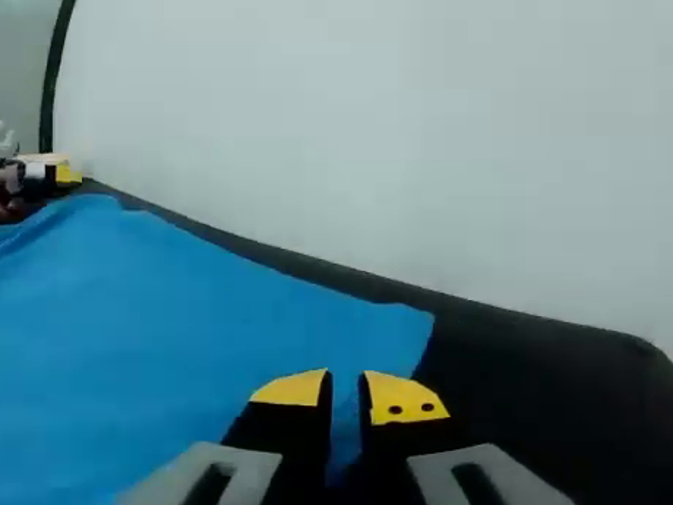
[request] Judge whether the spot at (x=432, y=35) lies more than 10 cm away from the camera. (Y/N)
[reply] Y.
[request] Tell me if the spot at (x=227, y=90) is beyond 10 cm from the camera. (Y/N)
[reply] Y.
[request] How far off is the spot at (x=501, y=334) from whoever took this picture in centimeters? Reply in plain English.
[reply] That's 24.2 cm.
[request] What's the depth of the spot at (x=511, y=68) in this frame in centimeters? Reply in plain English.
[reply] It's roughly 21.9 cm from the lens.
[request] What depth does the camera see the spot at (x=438, y=248) at in centimeters? Reply in plain English.
[reply] The camera is 30.5 cm from the spot at (x=438, y=248).
[request] Need depth of the spot at (x=487, y=272) from the camera. (Unit: centimeters) Reply in plain English.
[reply] The depth is 29.2 cm.
[request] How far does the camera sit from the spot at (x=590, y=182) in centimeters? Reply in plain English.
[reply] Maybe 22.3 cm.
